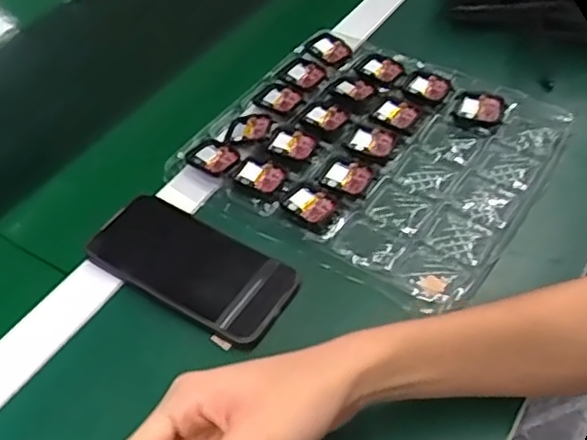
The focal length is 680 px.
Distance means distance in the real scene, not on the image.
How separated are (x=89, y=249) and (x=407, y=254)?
0.251m

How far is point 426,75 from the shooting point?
0.660 metres

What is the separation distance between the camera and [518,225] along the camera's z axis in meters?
0.559

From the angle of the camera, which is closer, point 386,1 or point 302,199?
point 302,199

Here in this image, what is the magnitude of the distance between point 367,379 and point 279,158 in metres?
0.260

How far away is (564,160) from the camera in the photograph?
608 mm

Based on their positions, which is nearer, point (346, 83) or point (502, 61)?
point (346, 83)

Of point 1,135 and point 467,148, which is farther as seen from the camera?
point 1,135

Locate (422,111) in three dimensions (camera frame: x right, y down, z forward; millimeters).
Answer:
(120, -101, 639)

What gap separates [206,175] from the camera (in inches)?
23.36

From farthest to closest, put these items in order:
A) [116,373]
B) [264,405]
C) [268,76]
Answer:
[268,76] → [116,373] → [264,405]

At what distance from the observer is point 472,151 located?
61.3 centimetres

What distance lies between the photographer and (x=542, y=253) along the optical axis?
0.577 metres

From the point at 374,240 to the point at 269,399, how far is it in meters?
0.205

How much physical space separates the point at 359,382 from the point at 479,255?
19.8cm

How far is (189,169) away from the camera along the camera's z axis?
600mm

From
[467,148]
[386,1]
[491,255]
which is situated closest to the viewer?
[491,255]

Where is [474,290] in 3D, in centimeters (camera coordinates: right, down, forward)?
(13.6, 5.3, 51.7)

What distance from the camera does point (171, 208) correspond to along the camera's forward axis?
0.565 m

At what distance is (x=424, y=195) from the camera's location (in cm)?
58.6

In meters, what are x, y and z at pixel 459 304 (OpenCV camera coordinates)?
(0.122, 0.062, 0.503)

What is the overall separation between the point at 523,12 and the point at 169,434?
56.4 centimetres

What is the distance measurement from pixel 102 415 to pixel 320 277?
186 mm
